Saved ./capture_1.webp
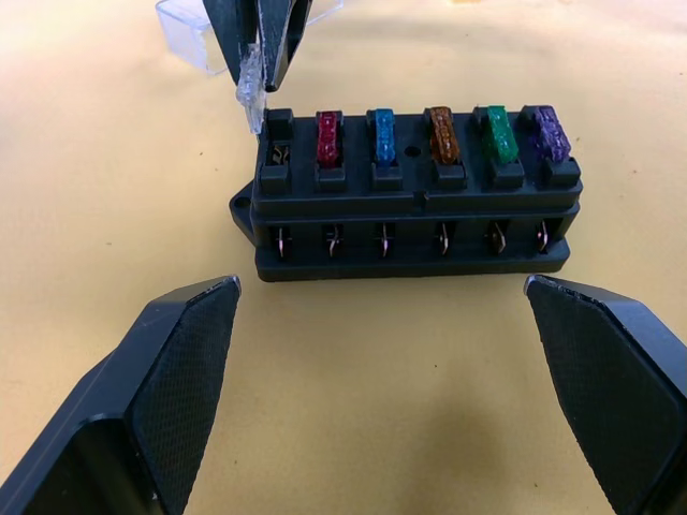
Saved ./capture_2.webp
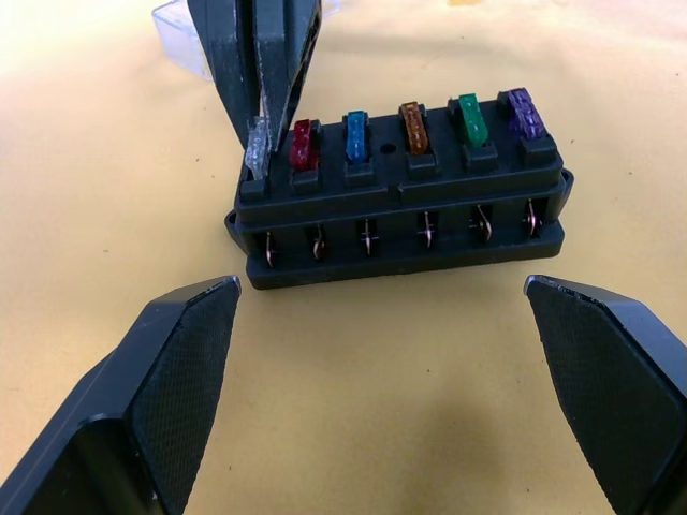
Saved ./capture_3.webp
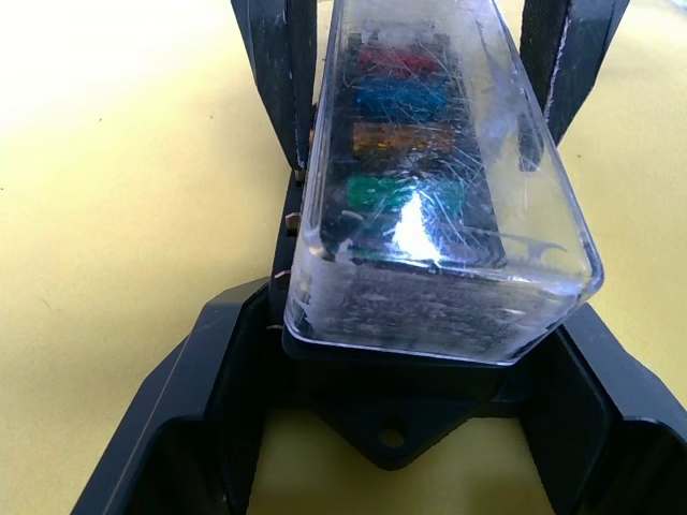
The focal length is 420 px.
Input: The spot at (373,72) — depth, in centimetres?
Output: It's about 8.0 cm away.
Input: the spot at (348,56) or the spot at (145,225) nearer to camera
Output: Closer: the spot at (348,56)
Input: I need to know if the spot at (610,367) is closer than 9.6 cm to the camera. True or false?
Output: True
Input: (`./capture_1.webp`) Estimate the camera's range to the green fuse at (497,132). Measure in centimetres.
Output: The camera is 11.7 cm from the green fuse at (497,132).
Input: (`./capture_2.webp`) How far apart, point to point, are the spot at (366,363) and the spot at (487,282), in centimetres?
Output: About 4.6 cm.
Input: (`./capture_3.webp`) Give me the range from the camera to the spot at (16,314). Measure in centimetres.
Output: Estimated at 9.8 cm.
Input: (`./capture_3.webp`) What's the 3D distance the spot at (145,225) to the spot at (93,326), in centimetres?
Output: About 3.2 cm apart.
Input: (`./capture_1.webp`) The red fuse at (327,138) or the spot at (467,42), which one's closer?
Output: the red fuse at (327,138)
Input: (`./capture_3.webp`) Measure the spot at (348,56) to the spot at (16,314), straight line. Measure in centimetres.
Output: The distance is about 9.6 cm.
